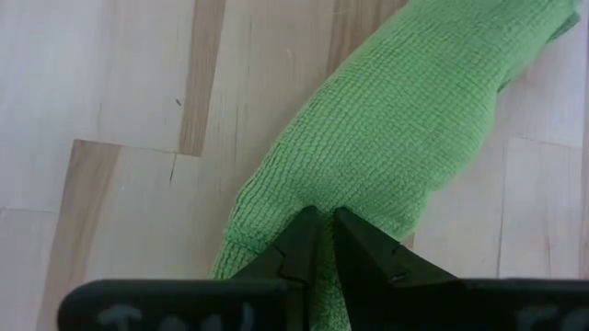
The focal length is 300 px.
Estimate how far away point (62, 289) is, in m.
0.093
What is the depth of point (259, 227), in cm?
10.4
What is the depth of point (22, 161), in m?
0.092
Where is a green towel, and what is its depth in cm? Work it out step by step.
Position in the image: (383, 137)
Edge pixels: (323, 85), (449, 179)
Size in the image = sqrt((449 - 323)^2 + (179 - 85)^2) = 157 px
Actual size: about 5.9 cm
Depth = focal length * actual size / size in the image = 300 * 5.9 / 157 = 11.3 cm
